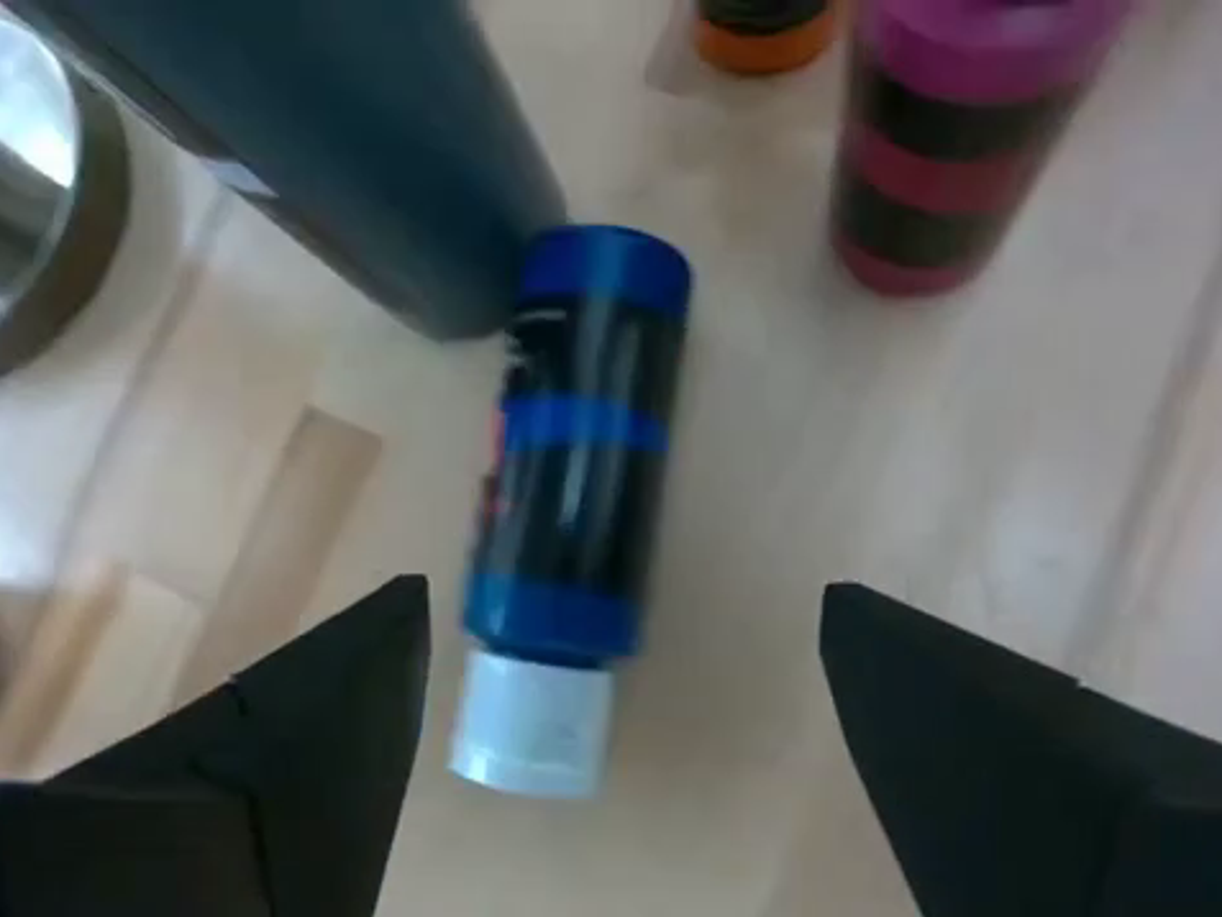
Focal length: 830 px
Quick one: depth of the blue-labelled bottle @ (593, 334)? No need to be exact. roughly 14 centimetres
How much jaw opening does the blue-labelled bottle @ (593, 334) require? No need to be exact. roughly 3 centimetres
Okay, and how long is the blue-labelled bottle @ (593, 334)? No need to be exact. roughly 10 centimetres
